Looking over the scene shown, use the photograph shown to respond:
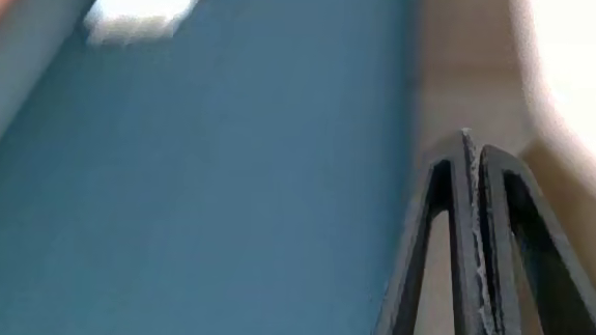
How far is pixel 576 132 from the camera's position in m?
0.420

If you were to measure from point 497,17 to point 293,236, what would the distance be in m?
1.098

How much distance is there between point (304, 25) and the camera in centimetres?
105.8

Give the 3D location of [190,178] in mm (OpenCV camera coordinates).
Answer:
(-122, 13, 831)

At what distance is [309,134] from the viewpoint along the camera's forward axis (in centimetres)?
87.3

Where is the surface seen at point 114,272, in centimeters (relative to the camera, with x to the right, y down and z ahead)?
(-18.6, 10.8, 73.9)

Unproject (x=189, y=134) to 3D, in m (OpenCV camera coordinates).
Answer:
(-0.132, -0.043, 0.889)

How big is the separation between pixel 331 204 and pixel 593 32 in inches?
14.58

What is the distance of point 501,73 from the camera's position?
1.737m

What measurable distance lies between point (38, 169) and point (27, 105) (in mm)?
135

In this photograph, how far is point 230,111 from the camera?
3.014ft

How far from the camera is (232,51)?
102.0cm

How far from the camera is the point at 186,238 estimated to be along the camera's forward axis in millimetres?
763

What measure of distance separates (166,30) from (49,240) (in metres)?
0.411

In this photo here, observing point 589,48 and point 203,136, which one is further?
point 203,136

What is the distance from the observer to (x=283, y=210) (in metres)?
0.782

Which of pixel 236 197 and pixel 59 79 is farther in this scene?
pixel 59 79

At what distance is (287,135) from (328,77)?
0.434ft

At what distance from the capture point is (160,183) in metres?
0.829

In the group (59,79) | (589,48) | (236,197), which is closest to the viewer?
(589,48)

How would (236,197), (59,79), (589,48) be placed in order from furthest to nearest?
(59,79), (236,197), (589,48)

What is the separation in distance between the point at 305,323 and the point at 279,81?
39.6 cm
